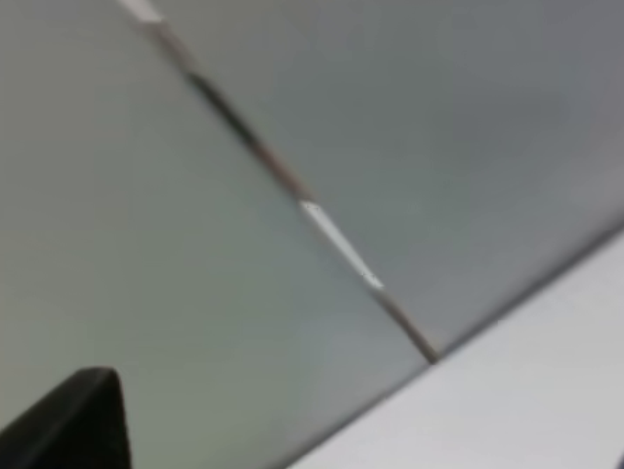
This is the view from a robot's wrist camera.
Looking through the camera, pixel <508, 311> is about 18 inches away.
Measured from the camera, pixel <606, 31> is 15 inches away.
A straight line from pixel <358, 70> to pixel <508, 398> would be 8 inches long.
The distance from the camera to pixel <578, 274> is 18 inches.
From the viewpoint of this photo, pixel <529, 59> is 15 inches away.
Weighing pixel <508, 398> against pixel <358, 70> for camera distance, the nearer is pixel <358, 70>.
The straight-line distance between pixel <522, 284> and pixel <529, 59> is 6 inches.
Pixel <522, 284> has a depth from the camera of 18 inches.
